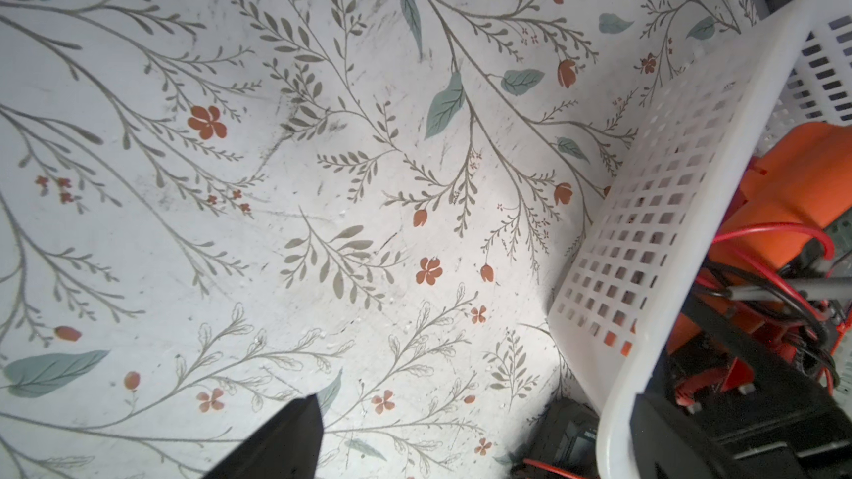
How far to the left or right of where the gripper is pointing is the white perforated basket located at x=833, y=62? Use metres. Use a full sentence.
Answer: The left-right offset of the white perforated basket located at x=833, y=62 with respect to the end effector is 0.209 m right.
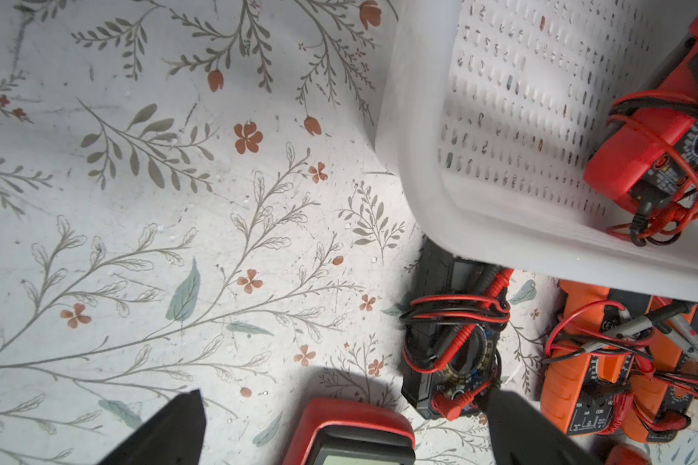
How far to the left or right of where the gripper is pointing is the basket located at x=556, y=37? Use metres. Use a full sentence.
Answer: The left-right offset of the basket located at x=556, y=37 with respect to the end effector is 0.166 m right.
